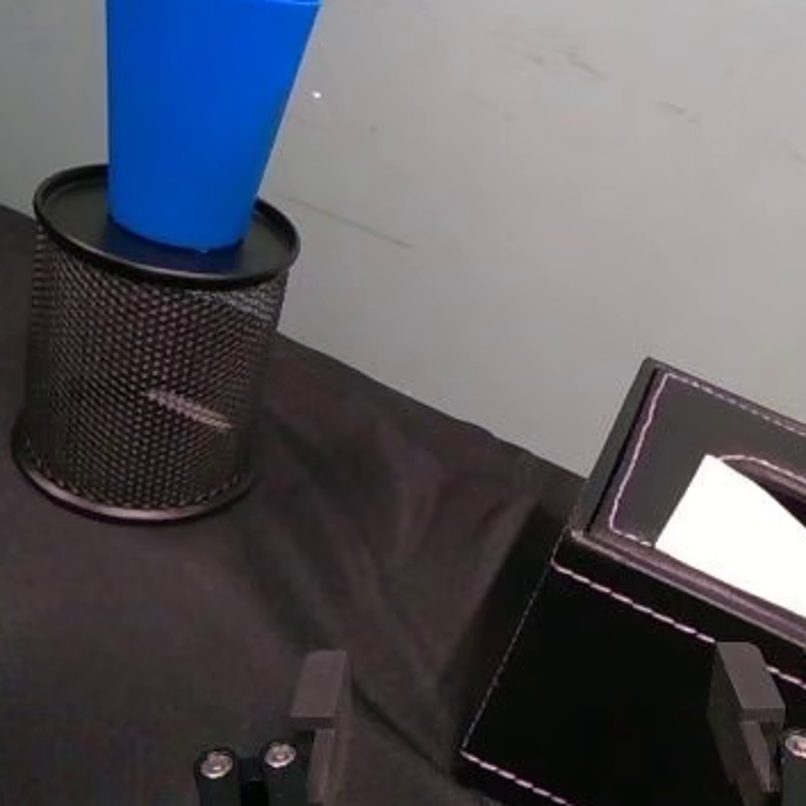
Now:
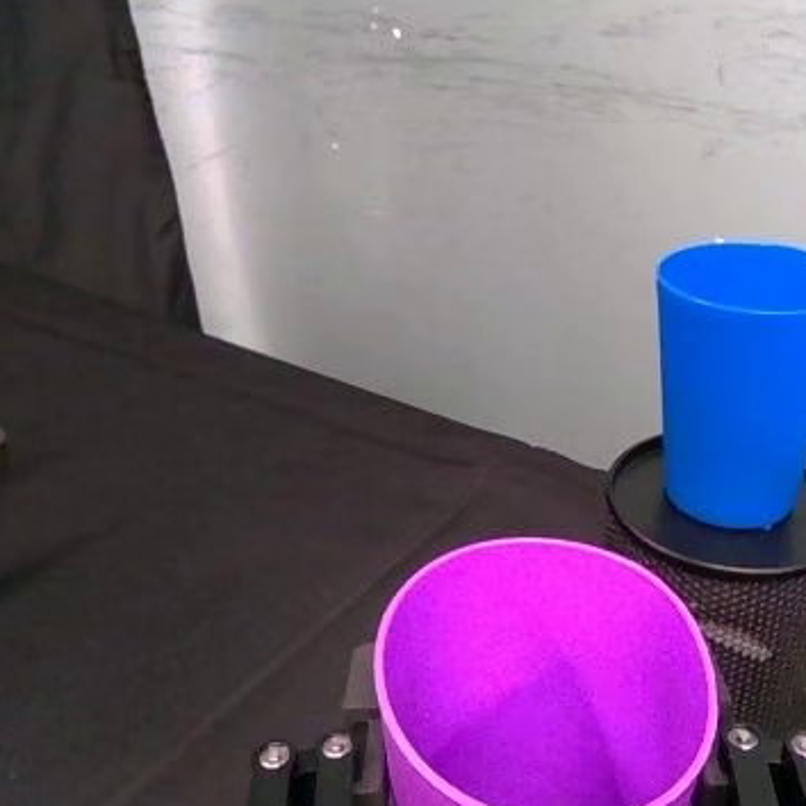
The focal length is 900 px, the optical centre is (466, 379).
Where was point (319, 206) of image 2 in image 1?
out of view
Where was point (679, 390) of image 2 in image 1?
[124, 77]
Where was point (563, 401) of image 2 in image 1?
hidden
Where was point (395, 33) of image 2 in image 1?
out of view
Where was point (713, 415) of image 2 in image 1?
[152, 105]
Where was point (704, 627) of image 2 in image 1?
[118, 338]
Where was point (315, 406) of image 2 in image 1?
out of view
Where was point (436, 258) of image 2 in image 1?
[15, 57]
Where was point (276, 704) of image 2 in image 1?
out of view
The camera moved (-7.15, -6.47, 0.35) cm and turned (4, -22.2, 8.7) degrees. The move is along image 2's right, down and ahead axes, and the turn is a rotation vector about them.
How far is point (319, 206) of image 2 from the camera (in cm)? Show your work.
Same point in image 1: out of view, so can't triangulate
Depth by eye ~ 95.3 cm
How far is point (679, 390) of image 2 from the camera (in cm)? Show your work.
Same point in image 1: (124, 77)
Lens distortion: small
Without the rotation = (124, 77) rotated by (-4, 22.2, -8.7) degrees = (457, 189)
Shift in x = 457 - 679 = -222 px
Pixels from centre = 457 - 466 = -9 px
Depth = (focal length * move right - pixels from centre * move ahead) / shift = (900 * (-7.15) - (-9) * 0.35) / (-222) = (-6435 - (-3.15)) / (-222) = -6431.85 / (-222) = 29.0 cm
